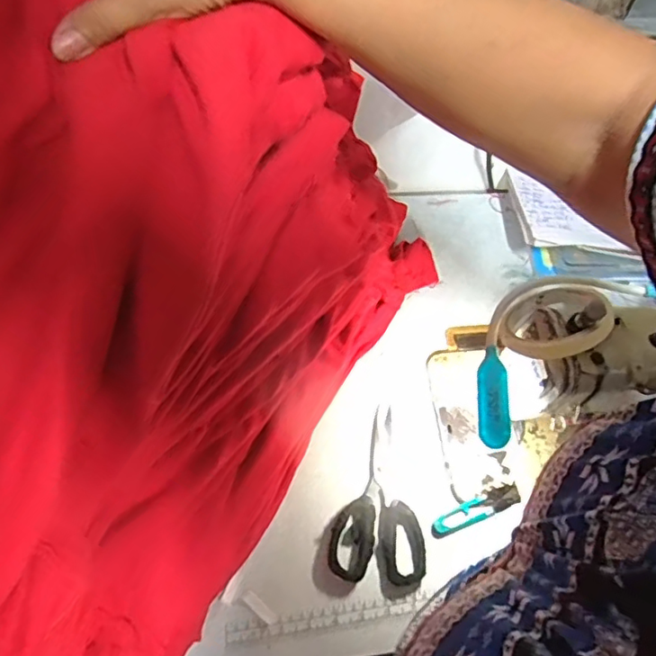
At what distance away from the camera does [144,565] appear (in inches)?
19.03

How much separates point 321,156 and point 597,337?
0.25 metres

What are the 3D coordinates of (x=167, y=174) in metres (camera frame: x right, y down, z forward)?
(-0.081, -0.079, 0.294)

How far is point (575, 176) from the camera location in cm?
30.8

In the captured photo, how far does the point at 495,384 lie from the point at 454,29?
0.30m

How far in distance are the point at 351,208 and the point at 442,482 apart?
31.5 centimetres

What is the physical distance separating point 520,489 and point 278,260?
0.38 meters

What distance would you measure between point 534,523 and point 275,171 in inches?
10.99

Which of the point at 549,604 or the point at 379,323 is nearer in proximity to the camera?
the point at 549,604

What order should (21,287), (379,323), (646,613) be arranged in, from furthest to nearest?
(379,323)
(21,287)
(646,613)

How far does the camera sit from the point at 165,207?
29.4cm

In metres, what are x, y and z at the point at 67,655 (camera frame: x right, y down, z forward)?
(-0.191, 0.240, 0.443)

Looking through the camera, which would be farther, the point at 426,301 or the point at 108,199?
the point at 426,301

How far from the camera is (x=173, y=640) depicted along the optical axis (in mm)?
500

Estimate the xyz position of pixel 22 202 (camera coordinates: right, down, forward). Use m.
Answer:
(-0.143, -0.059, 0.275)

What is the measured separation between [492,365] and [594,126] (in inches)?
9.97

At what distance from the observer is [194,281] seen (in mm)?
307

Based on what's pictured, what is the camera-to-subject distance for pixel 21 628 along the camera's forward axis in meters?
0.29

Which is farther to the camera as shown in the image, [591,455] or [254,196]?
[254,196]

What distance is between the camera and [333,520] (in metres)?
0.59

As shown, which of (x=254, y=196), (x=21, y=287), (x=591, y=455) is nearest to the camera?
(x=21, y=287)

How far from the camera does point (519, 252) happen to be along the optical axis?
2.455 ft

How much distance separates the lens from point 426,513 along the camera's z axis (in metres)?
0.60
